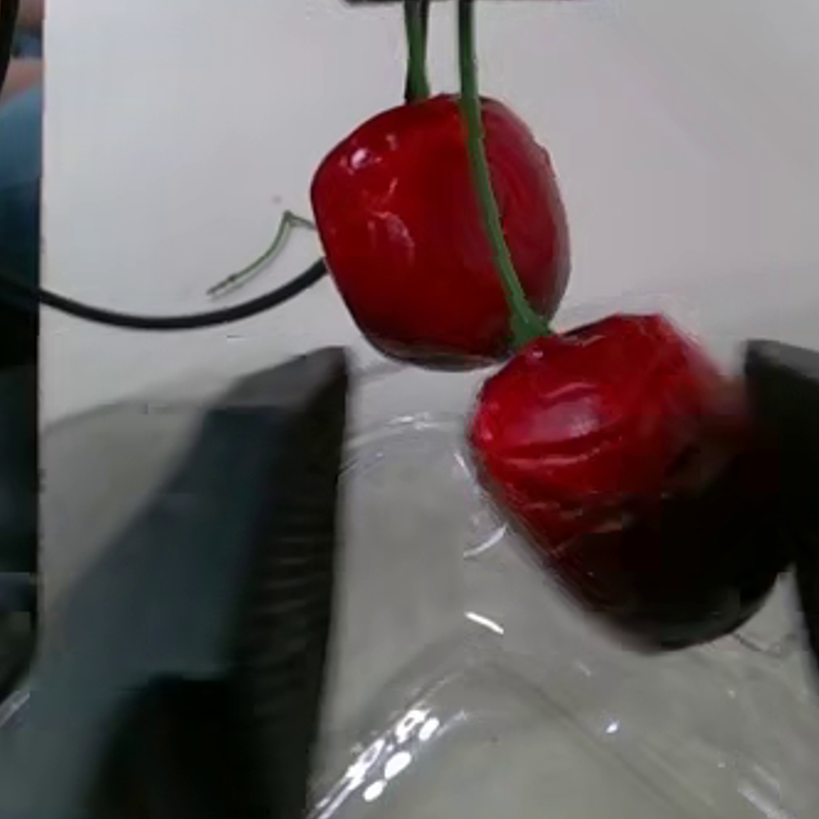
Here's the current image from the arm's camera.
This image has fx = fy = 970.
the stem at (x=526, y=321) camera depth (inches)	3.7
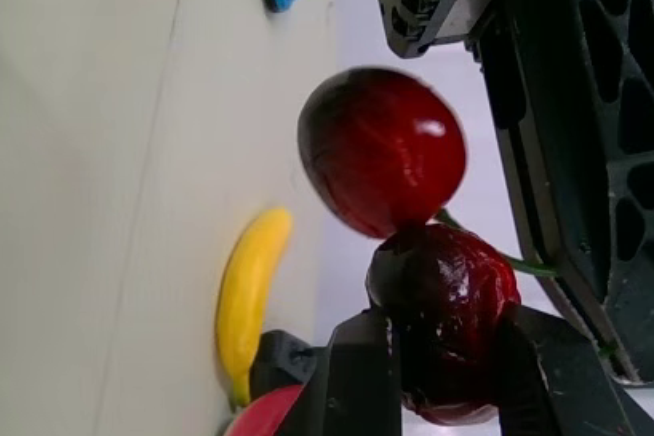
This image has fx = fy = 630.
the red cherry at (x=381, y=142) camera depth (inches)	3.7
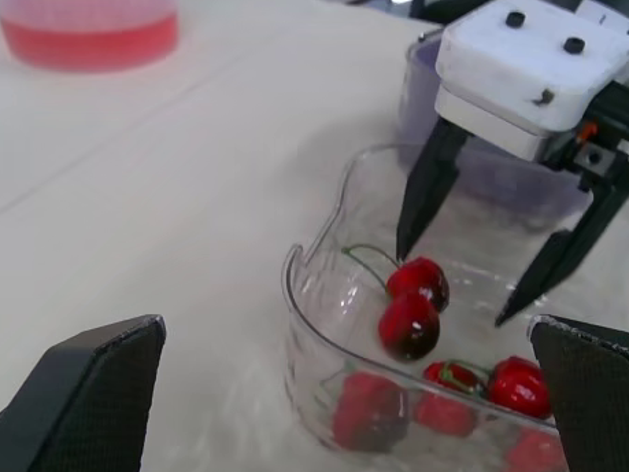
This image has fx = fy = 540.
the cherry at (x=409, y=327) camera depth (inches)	9.9
